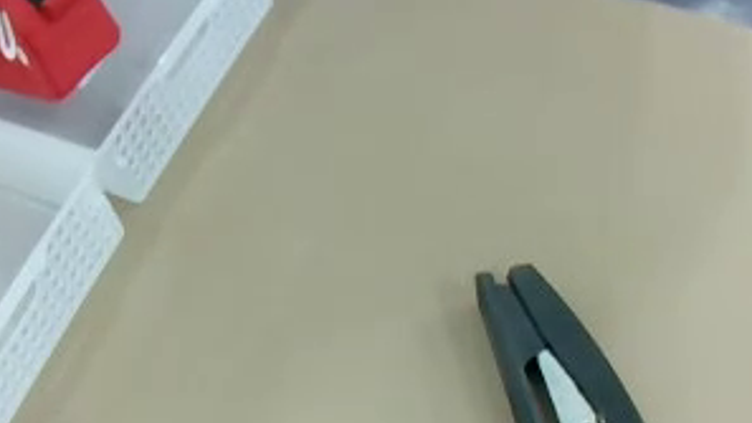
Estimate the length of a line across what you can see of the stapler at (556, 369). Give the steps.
Actual span: about 5.3 cm
Endpoints: (506, 385), (602, 355)
Apparent span = sqrt((602 - 506)^2 + (385 - 355)^2) = 101 px
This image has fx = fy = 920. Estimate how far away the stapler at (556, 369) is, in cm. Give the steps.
Distance = focal length * actual span / apparent span = 920 * 5.3 / 101 = 48.3 cm
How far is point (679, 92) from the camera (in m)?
0.539
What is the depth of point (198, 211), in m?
0.597
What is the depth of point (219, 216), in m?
0.591
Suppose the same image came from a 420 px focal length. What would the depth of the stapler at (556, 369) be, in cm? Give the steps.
Distance = focal length * actual span / apparent span = 420 * 5.3 / 101 = 22.0 cm
